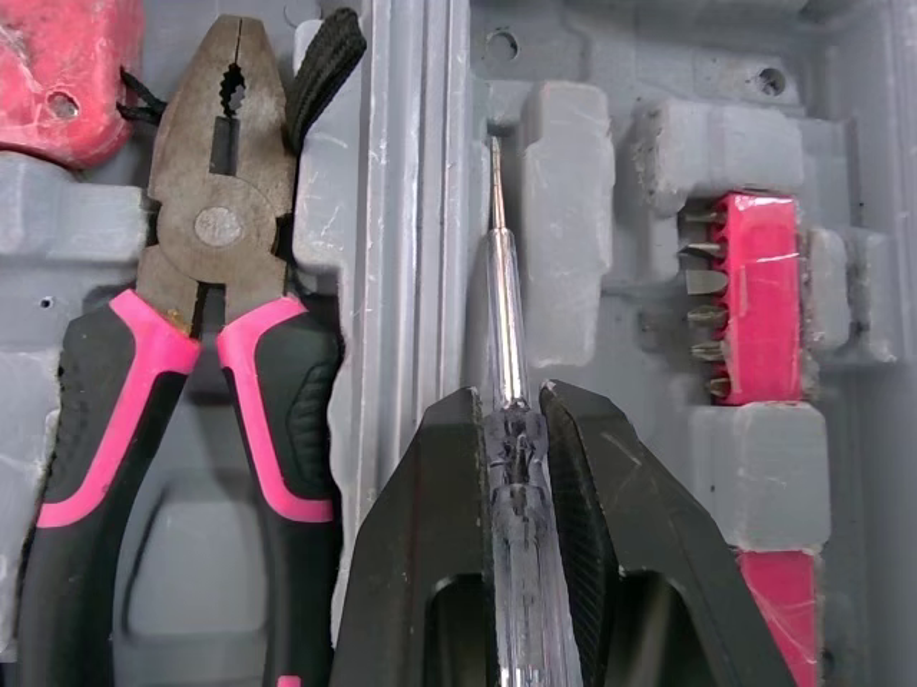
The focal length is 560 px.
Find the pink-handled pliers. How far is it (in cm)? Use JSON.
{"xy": [224, 171], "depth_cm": 11.0}
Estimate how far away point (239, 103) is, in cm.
11.2
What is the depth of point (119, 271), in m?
0.11
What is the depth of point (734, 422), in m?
0.12
